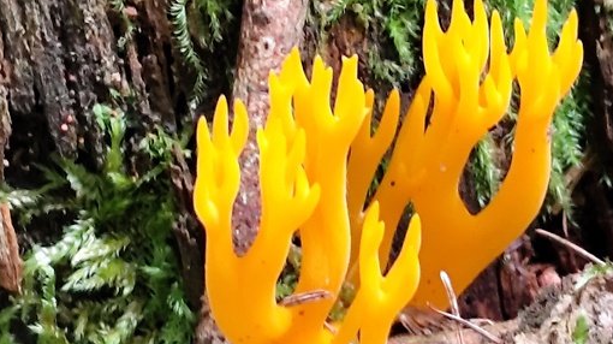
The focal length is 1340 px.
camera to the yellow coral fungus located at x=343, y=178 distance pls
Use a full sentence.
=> The yellow coral fungus located at x=343, y=178 sits 210 mm from the camera.
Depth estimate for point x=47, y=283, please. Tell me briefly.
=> The distance between the lens and point x=47, y=283 is 227 mm.
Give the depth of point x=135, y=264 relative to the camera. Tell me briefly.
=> The scene depth at point x=135, y=264 is 232 mm.
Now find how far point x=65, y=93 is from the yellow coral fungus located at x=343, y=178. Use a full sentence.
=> The 3D distance between the yellow coral fungus located at x=343, y=178 and point x=65, y=93 comes to 54 mm.
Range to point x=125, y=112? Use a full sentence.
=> In this image, the depth of point x=125, y=112 is roughly 232 mm.
